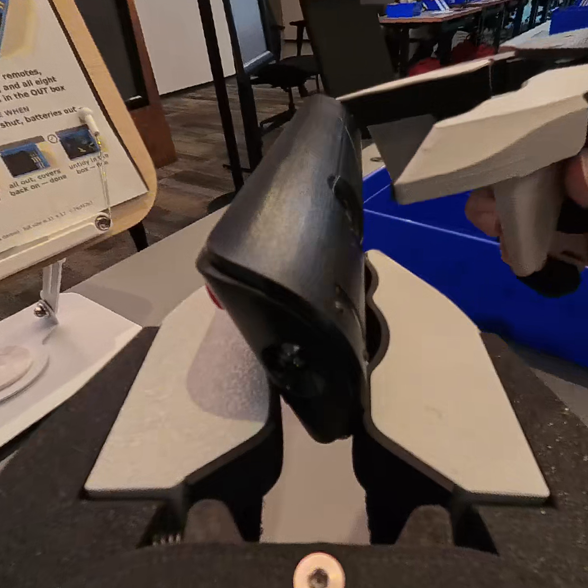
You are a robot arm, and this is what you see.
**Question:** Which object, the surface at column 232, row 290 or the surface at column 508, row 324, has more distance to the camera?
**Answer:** The surface at column 508, row 324.

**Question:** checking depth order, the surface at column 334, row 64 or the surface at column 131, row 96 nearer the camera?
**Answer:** The surface at column 131, row 96.

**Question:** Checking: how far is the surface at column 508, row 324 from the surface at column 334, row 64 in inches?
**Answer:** Around 45.5 inches.

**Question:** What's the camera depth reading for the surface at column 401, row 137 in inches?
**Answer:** Around 8.5 inches.

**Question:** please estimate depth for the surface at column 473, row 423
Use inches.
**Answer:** Around 2.8 inches.

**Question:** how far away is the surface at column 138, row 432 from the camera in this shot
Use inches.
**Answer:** Around 2.9 inches.

